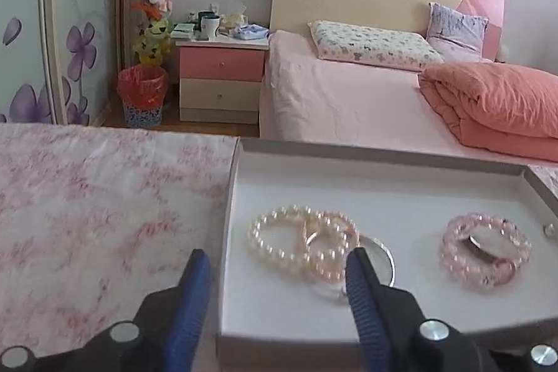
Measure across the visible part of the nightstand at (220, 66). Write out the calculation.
Real size ≈ 46.3 cm
Endpoints: (219, 122), (222, 35)
Size in the image = √((222 - 219)² + (122 - 35)²) = 87 px
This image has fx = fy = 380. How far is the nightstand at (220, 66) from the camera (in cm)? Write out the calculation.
Distance from the camera = focal length · real size / size in the image = 380 · 46.3 / 87 = 202.2 cm
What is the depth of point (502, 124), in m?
1.09
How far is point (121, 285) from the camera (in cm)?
23.1
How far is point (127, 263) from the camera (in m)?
0.25
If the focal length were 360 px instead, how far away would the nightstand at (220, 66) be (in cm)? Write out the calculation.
Distance from the camera = focal length · real size / size in the image = 360 · 46.3 / 87 = 191.6 cm
